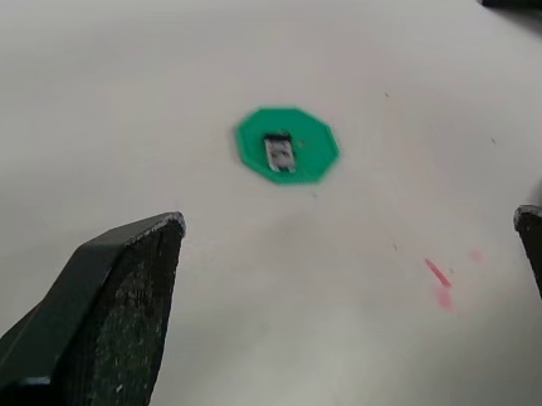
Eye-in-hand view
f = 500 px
[request] How far off is the spot at pixel x=120, y=274 from whoever took this picture? A rough figure will do.
[reply] about 7 cm
[request] Tell me: the spot at pixel x=117, y=360 or the spot at pixel x=294, y=321, which is nearer the camera?
[reply] the spot at pixel x=117, y=360
[request] Camera-to-receiver near x=278, y=151 range? A rough figure will do.
[reply] about 22 cm
[request] So how far away from us is the spot at pixel x=367, y=279 in this picture? A rough figure will do.
[reply] about 19 cm
[request] Compared with the spot at pixel x=434, y=283, is the spot at pixel x=152, y=294 closer to the camera? (yes/no)
[reply] yes
